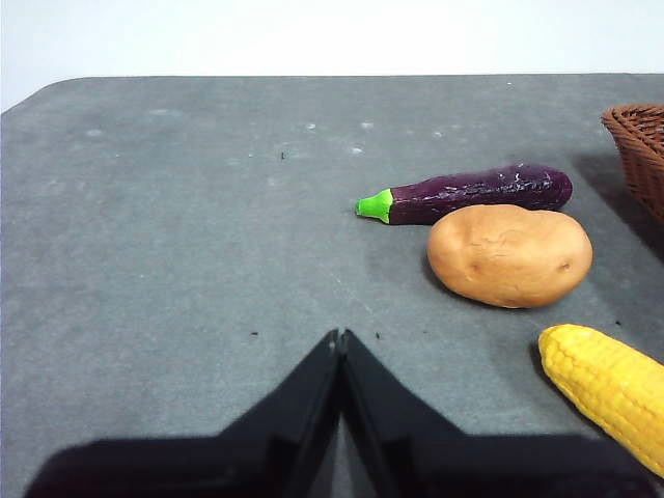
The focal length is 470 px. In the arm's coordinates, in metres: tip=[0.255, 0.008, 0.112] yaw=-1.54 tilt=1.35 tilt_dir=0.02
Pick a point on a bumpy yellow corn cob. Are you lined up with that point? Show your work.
Bumpy yellow corn cob: pixel (614, 383)
Spot straight below the gripper: below the image
Offset right in the image ≈ 0.125 m
Offset up in the image ≈ 0.048 m
Image right, in the arm's axes = (cos(yaw), sin(yaw)) = (cos(-1.54), sin(-1.54)) = (0.031, -1.000)
Image up, in the arm's axes = (-sin(yaw), cos(yaw)) = (1.000, 0.031)
Move = offset right × image right + offset up × image up = 0.125 × (0.031, -1.000) + 0.048 × (1.000, 0.031) = (0.052, -0.124) m
Goal = tip + move = (0.255, 0.008) + (0.052, -0.124) = (0.307, -0.116) m
Length of the move = √(0.052² + (-0.124)²) = 0.134 m
Lined up (within 0.02 m)? 0.134 ≥ 0.02, so no
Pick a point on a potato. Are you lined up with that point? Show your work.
Potato: pixel (501, 254)
Spot straight below the gripper: below the image
Offset right in the image ≈ 0.092 m
Offset up in the image ≈ 0.123 m
Image right, in the arm's axes = (cos(yaw), sin(yaw)) = (cos(-1.54), sin(-1.54)) = (0.031, -1.000)
Image up, in the arm's axes = (-sin(yaw), cos(yaw)) = (1.000, 0.031)
Move = offset right × image right + offset up × image up = 0.092 × (0.031, -1.000) + 0.123 × (1.000, 0.031) = (0.126, -0.088) m
Goal = tip + move = (0.255, 0.008) + (0.126, -0.088) = (0.381, -0.080) m
Length of the move = √(0.126² + (-0.088)²) = 0.154 m
Lined up (within 0.02 m)? 0.154 ≥ 0.02, so no
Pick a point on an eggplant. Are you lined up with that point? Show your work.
Eggplant: pixel (526, 186)
Spot straight below the gripper: below the image
Offset right in the image ≈ 0.144 m
Offset up in the image ≈ 0.231 m
Image right, in the arm's axes = (cos(yaw), sin(yaw)) = (cos(-1.54), sin(-1.54)) = (0.031, -1.000)
Image up, in the arm's axes = (-sin(yaw), cos(yaw)) = (1.000, 0.031)
Move = offset right × image right + offset up × image up = 0.144 × (0.031, -1.000) + 0.231 × (1.000, 0.031) = (0.235, -0.137) m
Goal = tip + move = (0.255, 0.008) + (0.235, -0.137) = (0.490, -0.129) m
Length of the move = √(0.235² + (-0.137)²) = 0.272 m
Lined up (within 0.02 m)? 0.272 ≥ 0.02, so no
